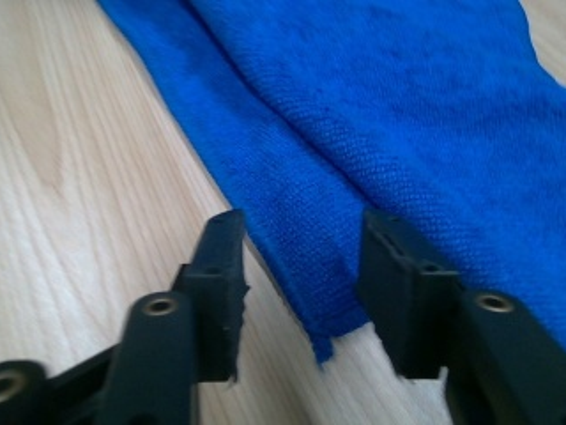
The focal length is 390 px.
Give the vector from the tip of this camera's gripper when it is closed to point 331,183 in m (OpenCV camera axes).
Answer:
(0.010, -0.016, 0.008)

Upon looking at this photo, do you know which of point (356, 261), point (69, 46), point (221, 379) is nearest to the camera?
point (221, 379)

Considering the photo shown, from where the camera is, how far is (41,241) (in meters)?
0.116

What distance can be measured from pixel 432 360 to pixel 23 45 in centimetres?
18.0

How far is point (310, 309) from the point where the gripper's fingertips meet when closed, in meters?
0.023

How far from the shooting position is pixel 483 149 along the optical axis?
5.65 inches

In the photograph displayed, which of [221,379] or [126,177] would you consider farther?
[126,177]

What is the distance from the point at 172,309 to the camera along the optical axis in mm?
64

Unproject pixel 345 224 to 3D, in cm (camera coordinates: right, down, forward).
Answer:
(1.8, 0.3, 11.1)

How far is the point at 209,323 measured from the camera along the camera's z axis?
0.068 m

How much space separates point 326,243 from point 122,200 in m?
0.069

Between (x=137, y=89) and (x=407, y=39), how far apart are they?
0.385ft

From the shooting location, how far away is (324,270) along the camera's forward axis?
0.333 ft

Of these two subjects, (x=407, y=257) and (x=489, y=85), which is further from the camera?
(x=489, y=85)

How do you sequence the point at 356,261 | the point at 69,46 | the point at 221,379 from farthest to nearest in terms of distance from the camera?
the point at 69,46, the point at 356,261, the point at 221,379

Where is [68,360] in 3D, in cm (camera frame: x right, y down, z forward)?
(-5.9, 4.0, 10.2)

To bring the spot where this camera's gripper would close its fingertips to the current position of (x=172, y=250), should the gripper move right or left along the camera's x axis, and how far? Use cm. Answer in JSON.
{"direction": "left", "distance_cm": 4.0}

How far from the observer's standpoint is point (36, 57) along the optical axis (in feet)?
0.485

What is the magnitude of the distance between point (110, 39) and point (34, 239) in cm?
9.0

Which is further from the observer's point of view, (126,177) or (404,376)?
(126,177)

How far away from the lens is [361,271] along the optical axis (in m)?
0.089

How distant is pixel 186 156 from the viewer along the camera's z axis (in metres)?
0.134

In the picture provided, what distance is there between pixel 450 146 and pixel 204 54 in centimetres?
10.3

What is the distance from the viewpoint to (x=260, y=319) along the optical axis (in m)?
0.114

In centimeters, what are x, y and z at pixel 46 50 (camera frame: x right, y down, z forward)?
(-9.5, -6.5, 15.0)

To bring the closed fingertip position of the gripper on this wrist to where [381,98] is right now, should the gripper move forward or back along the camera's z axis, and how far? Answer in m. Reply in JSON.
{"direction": "forward", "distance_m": 0.041}

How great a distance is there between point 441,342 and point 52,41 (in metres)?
0.174
